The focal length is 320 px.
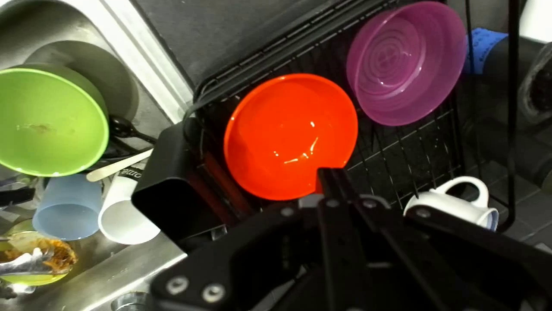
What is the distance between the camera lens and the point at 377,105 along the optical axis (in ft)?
1.165

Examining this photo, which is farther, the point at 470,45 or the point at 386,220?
the point at 470,45

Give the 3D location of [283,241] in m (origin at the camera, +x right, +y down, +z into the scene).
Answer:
(0.003, 0.031, 0.113)

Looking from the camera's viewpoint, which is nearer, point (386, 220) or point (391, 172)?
point (386, 220)

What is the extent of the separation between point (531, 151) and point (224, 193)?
414mm

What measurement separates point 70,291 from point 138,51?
0.481 metres

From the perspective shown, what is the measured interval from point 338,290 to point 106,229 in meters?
0.483

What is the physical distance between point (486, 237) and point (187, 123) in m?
0.254

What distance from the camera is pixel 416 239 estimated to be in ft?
0.321

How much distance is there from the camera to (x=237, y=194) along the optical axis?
313 mm

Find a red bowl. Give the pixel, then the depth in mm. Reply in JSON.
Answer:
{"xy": [291, 136], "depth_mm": 370}

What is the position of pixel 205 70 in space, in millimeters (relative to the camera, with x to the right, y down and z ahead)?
(-80, -97, 358)

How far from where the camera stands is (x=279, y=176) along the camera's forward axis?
0.369 metres

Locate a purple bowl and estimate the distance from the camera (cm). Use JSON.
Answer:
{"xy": [405, 63], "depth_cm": 35.8}

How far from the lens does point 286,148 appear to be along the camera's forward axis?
1.227ft

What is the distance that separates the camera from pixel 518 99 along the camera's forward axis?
1.123 ft

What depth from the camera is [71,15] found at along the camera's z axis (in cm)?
40.3

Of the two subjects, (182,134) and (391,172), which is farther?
(391,172)

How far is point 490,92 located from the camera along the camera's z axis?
0.421 meters
